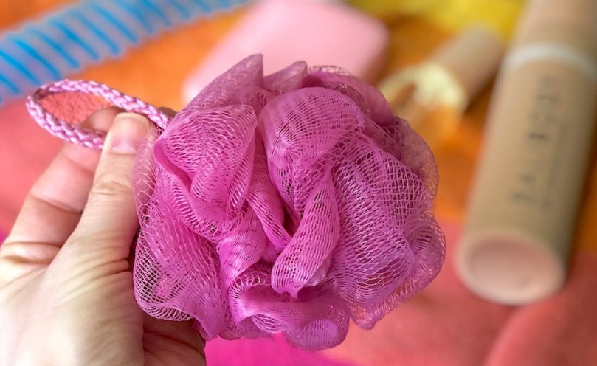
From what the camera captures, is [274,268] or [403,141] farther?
[403,141]

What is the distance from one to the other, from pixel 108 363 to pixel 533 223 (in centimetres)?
33

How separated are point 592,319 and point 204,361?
1.06ft

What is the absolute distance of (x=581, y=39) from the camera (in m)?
0.58

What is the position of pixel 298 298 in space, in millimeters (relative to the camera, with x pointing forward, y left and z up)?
(295, 0, -53)

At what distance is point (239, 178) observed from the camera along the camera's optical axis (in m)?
0.28

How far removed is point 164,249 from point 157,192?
0.09 ft

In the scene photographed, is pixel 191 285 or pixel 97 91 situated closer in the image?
pixel 191 285

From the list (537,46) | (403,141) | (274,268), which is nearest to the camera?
(274,268)

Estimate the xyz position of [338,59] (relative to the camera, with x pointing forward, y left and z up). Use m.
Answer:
(0.62, -0.04, 0.12)

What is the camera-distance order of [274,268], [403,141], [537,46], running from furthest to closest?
[537,46] → [403,141] → [274,268]

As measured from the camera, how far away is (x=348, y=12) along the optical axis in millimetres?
655

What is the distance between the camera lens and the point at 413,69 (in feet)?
2.04

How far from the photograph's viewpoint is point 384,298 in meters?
0.32

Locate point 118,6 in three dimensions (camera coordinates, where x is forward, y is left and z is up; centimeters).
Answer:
(66, 19, 19)

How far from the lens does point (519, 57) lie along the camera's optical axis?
1.93ft

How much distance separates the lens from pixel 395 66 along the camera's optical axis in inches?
26.8

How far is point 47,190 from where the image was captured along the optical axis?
1.30 feet

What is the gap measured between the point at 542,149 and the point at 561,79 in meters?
0.08

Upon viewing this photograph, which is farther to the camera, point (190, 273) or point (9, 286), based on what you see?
point (9, 286)

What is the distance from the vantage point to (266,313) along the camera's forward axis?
275 mm

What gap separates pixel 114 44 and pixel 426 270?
0.47 m

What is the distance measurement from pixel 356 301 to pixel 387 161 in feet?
0.23
